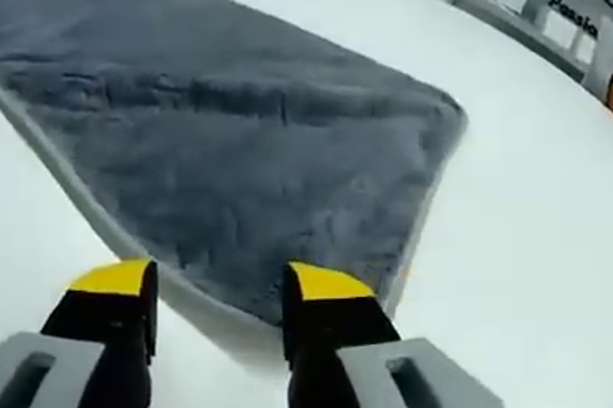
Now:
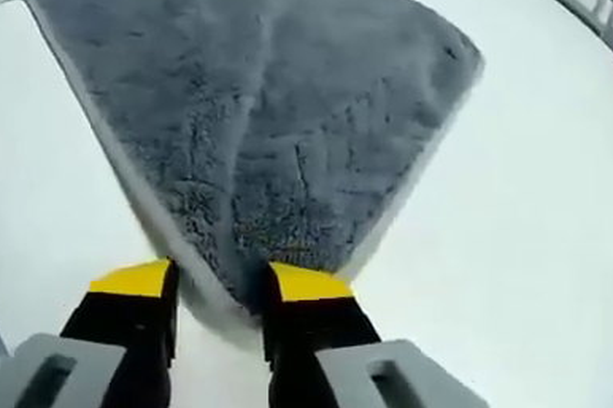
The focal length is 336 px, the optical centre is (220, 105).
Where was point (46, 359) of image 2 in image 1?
on the gripper
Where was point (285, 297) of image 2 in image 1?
on the gripper
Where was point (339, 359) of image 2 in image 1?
on the gripper
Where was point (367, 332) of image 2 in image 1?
on the gripper
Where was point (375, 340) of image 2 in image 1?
on the gripper
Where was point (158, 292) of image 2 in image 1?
on the gripper
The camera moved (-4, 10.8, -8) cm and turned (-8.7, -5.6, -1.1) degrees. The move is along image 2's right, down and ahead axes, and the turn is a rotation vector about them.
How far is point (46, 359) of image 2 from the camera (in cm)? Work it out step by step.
Same point in image 1: it moves with the camera, so can't triangulate
Estimated depth ≈ 5.1 cm
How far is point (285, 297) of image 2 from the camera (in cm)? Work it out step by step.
Same point in image 1: it moves with the camera, so can't triangulate
Estimated depth ≈ 8.0 cm
